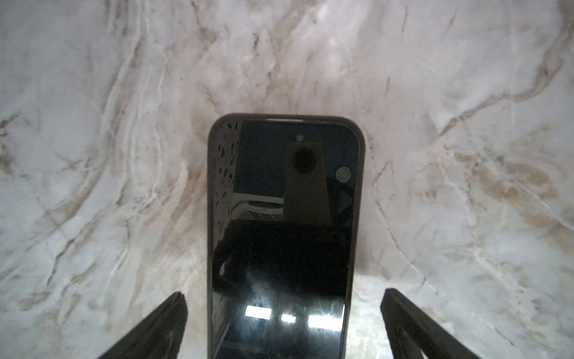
Operator: Give me the side offset to the phone seen at (x=308, y=240), measured from the fingertips. Tell me briefly.
Robot: That's 14 mm right.
Operator: How much does the wrist need to advance for the fingertips to be even with the phone seen at (x=308, y=240)? Tell me briefly.
Robot: It's 20 mm.
Operator: The phone seen at (x=308, y=240): how far above or below the gripper axis, as the wrist camera sees it? Tell me briefly.
Robot: 19 mm up in the tool frame.
